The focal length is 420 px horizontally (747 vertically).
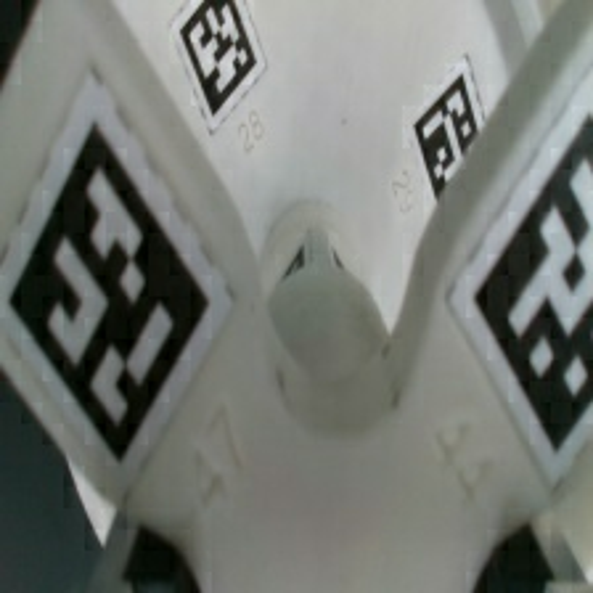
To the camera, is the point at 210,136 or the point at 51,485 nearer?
the point at 210,136

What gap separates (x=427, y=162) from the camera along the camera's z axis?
13.5cm

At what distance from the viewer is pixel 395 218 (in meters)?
0.138

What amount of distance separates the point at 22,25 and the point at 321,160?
4.47 inches

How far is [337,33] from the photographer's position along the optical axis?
0.418 feet

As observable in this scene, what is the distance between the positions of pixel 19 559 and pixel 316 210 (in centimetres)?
16.4

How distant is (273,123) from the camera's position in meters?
0.132

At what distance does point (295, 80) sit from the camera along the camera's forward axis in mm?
129

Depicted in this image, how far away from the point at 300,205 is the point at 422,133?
4.1cm

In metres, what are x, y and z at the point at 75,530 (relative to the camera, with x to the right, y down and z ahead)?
(-0.100, 0.060, 0.186)

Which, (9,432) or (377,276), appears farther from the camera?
(9,432)

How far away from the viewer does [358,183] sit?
13.6 cm

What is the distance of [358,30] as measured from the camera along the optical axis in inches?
5.02

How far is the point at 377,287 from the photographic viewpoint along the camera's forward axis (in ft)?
0.464

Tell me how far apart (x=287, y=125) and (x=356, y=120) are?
0.071 ft

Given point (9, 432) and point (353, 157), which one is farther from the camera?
point (9, 432)

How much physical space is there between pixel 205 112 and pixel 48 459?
0.384 feet

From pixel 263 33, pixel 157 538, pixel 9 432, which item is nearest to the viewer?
pixel 157 538

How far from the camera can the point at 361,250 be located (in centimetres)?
13.9

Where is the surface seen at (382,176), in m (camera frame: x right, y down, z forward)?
(0.026, -0.021, 0.135)

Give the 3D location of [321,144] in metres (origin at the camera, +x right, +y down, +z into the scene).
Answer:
(0.007, -0.026, 0.133)

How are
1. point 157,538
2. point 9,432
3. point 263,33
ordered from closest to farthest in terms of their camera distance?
point 157,538 → point 263,33 → point 9,432

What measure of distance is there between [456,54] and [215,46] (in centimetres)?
7.4
